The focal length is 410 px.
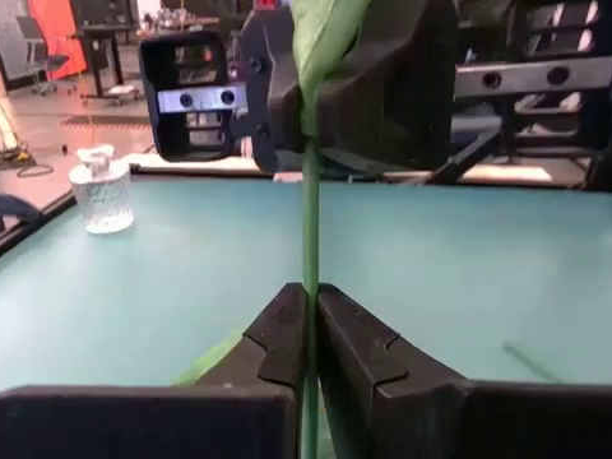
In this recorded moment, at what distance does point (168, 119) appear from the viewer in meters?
0.181

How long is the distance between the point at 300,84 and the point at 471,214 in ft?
1.656

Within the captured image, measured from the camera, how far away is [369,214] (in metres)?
0.552

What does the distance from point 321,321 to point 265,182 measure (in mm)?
571

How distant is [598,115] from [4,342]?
0.420m

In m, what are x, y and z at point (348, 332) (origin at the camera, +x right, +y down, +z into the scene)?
(0.008, 0.019, 0.077)

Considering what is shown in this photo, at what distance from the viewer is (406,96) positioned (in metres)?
0.140

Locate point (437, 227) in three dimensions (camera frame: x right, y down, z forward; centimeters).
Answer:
(16.1, -0.2, 52.1)

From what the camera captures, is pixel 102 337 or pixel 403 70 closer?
pixel 403 70

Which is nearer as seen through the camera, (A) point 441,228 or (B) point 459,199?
(A) point 441,228

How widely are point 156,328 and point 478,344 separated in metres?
0.271

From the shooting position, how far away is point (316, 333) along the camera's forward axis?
0.307 feet

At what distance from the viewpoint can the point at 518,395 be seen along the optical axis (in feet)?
0.120

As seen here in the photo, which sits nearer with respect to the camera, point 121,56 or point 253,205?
point 253,205

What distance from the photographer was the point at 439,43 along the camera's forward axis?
13.6 centimetres

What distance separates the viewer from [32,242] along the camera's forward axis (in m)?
0.473

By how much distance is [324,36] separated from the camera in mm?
97
